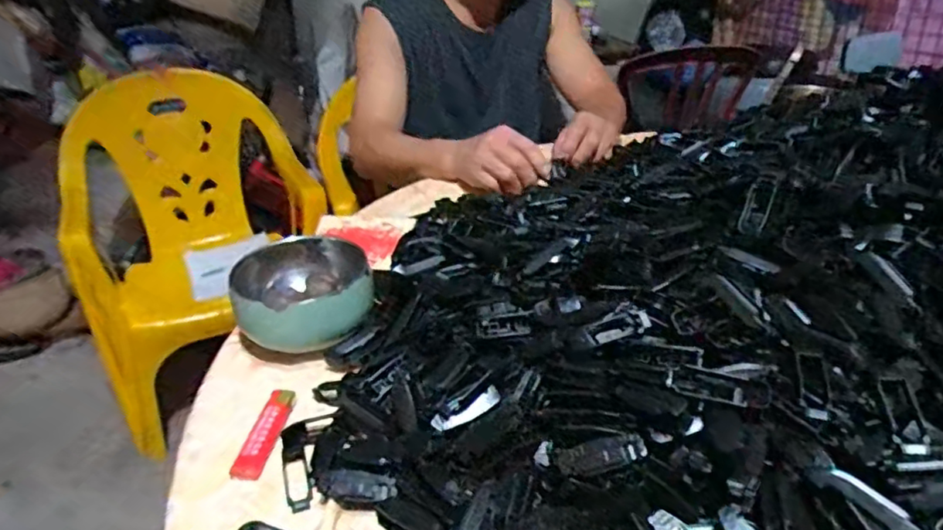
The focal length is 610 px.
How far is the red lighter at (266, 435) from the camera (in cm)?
44.7
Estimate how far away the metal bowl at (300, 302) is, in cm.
53.9
